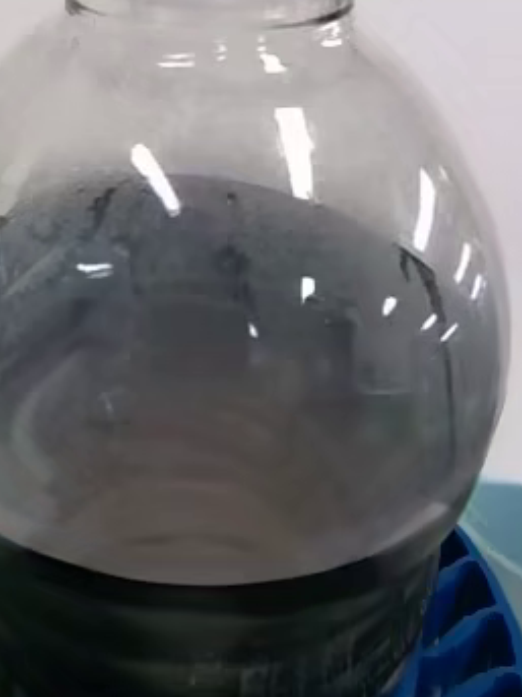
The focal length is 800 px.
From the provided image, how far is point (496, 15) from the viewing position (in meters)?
0.53

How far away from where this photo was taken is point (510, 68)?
1.812ft

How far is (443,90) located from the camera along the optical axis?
52.4 centimetres

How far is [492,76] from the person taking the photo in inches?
21.45

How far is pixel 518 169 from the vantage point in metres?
0.59

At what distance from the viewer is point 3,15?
341mm

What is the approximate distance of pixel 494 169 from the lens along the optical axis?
57.7 centimetres
